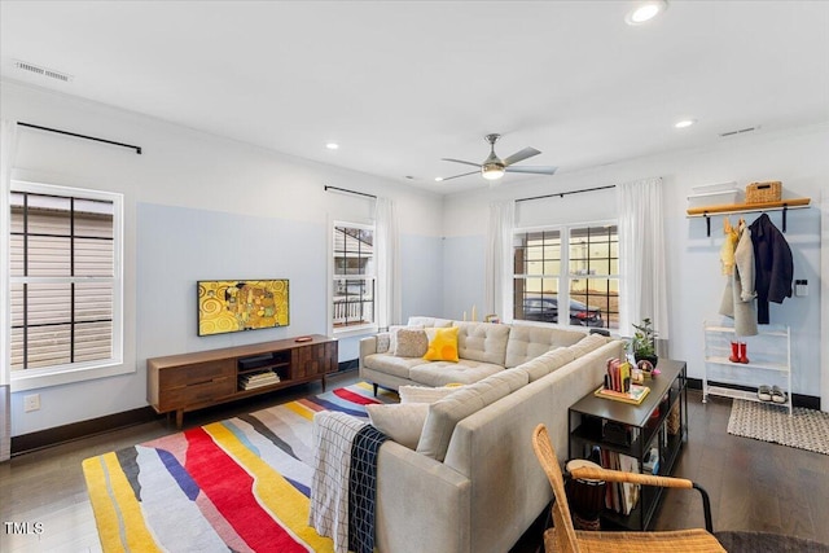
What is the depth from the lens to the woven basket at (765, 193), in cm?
368.6
